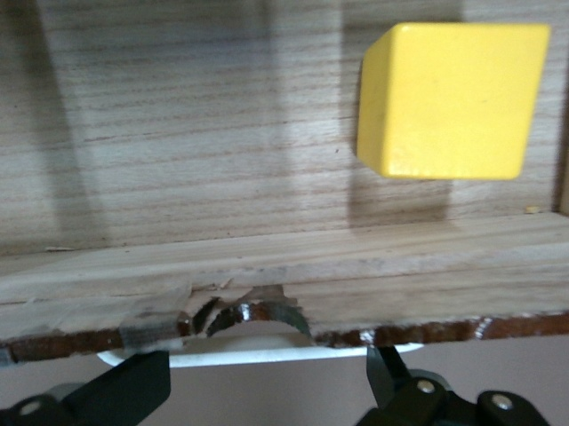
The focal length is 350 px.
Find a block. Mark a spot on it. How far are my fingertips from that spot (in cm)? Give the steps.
Where the fingertips would meet: pixel (265, 347), depth ≈ 16.4 cm
Block: pixel (449, 93), depth ≈ 11.2 cm
Forward = object depth − fingertip depth = 11.2 − 16.4 = -5.2 cm
Right of the fingertips ≈ 6.3 cm
Down from the fingertips ≈ -10.3 cm
Distance = √(forward² + right² + down²) = √((-5.2)² + 6.3² + (-10.3)²) = 13.1 cm
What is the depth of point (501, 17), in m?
0.149
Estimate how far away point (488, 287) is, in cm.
12.6
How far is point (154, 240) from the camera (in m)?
0.177
